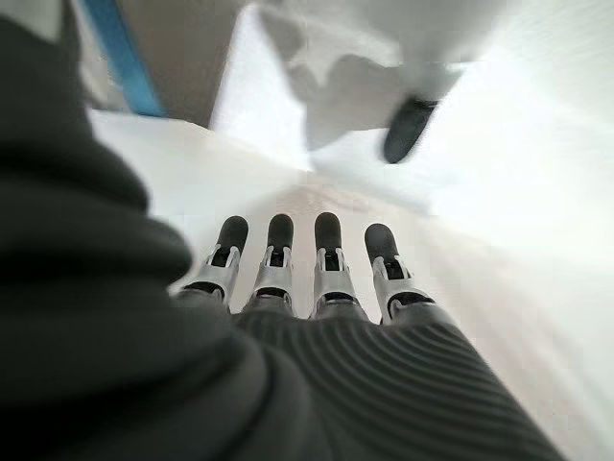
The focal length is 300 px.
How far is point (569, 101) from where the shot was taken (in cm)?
41.1

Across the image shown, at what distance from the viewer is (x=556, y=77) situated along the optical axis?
1.322ft
